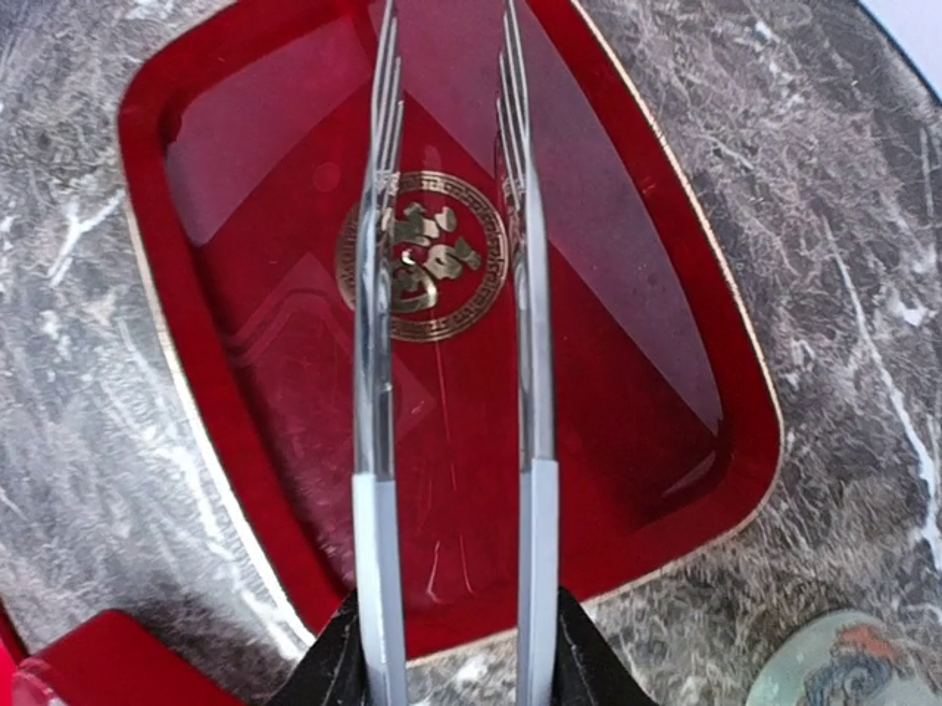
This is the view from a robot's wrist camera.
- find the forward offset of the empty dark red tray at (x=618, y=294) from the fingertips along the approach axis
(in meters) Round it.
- Around 0.08 meters.
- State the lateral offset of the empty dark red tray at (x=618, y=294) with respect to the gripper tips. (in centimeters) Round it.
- Right 5 centimeters.
